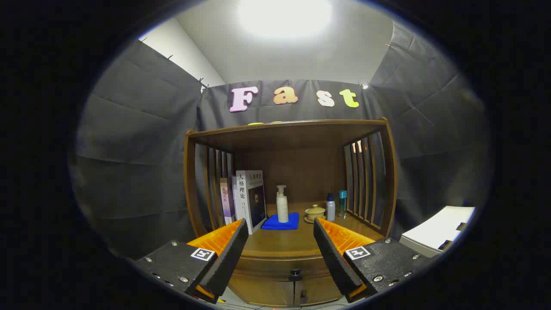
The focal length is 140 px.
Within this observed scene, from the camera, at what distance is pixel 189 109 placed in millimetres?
993

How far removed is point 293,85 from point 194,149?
1.200 meters

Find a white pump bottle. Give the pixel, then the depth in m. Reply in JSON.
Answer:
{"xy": [282, 204], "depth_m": 0.525}

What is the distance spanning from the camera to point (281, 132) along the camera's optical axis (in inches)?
14.06

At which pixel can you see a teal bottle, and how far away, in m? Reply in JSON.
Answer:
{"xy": [342, 203], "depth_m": 0.525}

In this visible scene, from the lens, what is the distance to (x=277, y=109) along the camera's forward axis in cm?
113.0

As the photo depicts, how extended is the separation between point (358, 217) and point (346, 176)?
226mm

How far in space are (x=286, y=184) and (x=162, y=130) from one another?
37.33 inches

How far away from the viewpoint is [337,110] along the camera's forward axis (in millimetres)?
1110

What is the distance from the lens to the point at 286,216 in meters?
0.526

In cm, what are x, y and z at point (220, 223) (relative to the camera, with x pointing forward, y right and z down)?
(43.6, -21.3, 26.2)

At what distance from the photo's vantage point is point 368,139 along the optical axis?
39.3 cm

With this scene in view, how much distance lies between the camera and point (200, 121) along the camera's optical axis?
1079 millimetres

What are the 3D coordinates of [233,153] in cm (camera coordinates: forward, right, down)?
(63.3, -21.4, -4.1)

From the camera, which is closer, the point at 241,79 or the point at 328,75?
the point at 328,75

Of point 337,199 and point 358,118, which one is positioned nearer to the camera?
point 337,199

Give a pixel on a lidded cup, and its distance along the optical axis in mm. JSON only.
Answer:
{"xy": [314, 212], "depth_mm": 495}

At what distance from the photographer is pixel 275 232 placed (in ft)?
1.470

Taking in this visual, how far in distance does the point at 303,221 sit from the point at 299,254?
0.822 feet

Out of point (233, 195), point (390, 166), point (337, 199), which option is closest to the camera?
point (390, 166)

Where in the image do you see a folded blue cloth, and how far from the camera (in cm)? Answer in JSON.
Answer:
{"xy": [280, 225], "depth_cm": 47.8}
